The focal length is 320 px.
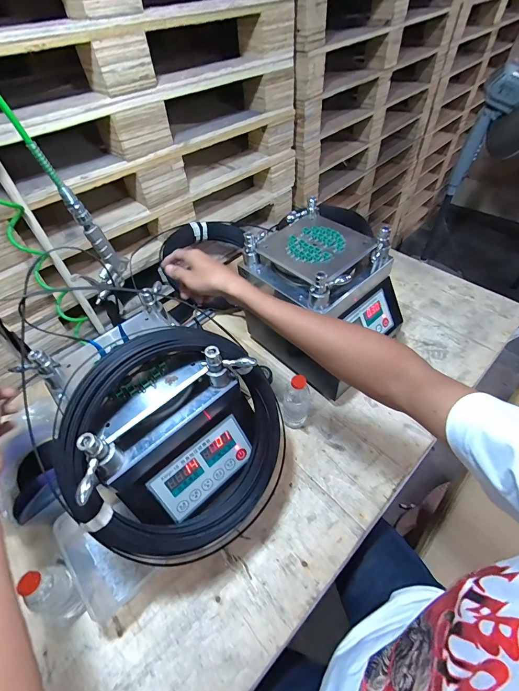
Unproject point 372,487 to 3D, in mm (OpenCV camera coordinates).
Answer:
(205, 259, 577)

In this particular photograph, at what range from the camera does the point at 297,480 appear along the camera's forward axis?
59.6 cm

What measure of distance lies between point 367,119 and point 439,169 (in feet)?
3.436

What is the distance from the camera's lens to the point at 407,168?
68.70 inches

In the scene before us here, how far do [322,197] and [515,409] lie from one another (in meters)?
1.259

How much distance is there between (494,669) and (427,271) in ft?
3.027

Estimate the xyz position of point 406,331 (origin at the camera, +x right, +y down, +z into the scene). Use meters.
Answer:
(0.374, -0.037, 0.804)

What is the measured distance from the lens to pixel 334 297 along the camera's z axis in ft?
1.828

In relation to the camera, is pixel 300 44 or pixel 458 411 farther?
pixel 300 44

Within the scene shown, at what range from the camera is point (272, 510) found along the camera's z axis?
1.860 ft

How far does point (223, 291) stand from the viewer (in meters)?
0.436

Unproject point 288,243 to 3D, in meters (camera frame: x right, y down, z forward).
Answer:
(0.055, -0.194, 0.602)

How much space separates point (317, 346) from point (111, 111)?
0.702 m

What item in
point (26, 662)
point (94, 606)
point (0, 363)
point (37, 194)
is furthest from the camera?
point (0, 363)

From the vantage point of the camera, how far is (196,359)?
1.486ft

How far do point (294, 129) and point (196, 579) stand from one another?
1263 millimetres

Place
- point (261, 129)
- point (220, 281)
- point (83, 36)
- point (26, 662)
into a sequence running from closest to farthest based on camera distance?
point (26, 662) < point (220, 281) < point (83, 36) < point (261, 129)

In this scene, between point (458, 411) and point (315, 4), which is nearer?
point (458, 411)

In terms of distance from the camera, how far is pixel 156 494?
1.447 feet

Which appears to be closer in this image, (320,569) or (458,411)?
(458,411)

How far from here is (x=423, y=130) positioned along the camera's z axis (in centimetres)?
159.9

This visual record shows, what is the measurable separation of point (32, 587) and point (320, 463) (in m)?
0.465

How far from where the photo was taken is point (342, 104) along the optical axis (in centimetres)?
131.3
